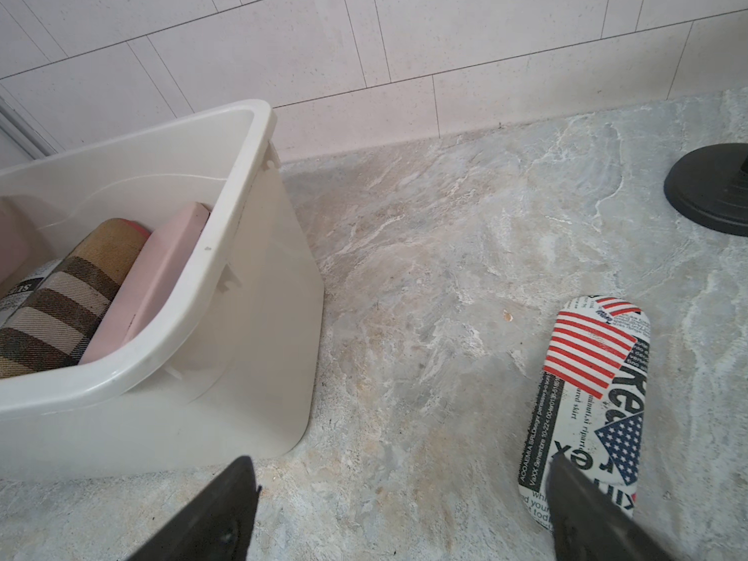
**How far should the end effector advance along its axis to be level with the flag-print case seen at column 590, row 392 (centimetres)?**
approx. 10.0 centimetres

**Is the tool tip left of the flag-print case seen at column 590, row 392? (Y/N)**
Y

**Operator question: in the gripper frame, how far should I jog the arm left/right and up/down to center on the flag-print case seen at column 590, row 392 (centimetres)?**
right 12.3 centimetres, then down 6.8 centimetres

